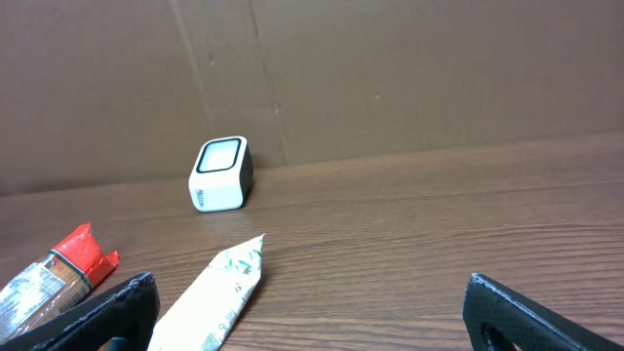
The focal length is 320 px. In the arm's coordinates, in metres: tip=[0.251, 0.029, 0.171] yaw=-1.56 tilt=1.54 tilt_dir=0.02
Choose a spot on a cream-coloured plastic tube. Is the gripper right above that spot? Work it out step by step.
Cream-coloured plastic tube: pixel (193, 327)
Spot straight below the gripper: below the picture
Offset right in the picture ≈ -0.132 m
Offset up in the picture ≈ 0.120 m
Picture right, in the arm's axes = (cos(yaw), sin(yaw)) = (cos(-1.56), sin(-1.56)) = (0.011, -1.000)
Picture up, in the arm's axes = (-sin(yaw), cos(yaw)) = (1.000, 0.011)
Move = offset right · picture right + offset up · picture up = -0.132 · (0.011, -1.000) + 0.120 · (1.000, 0.011) = (0.119, 0.133) m
Target = tip + move = (0.251, 0.029) + (0.119, 0.133) = (0.370, 0.162) m
Length of the move = √(0.119² + 0.133²) = 0.178 m
Lined up (within 0.02 m)? 0.178 ≥ 0.02, so no
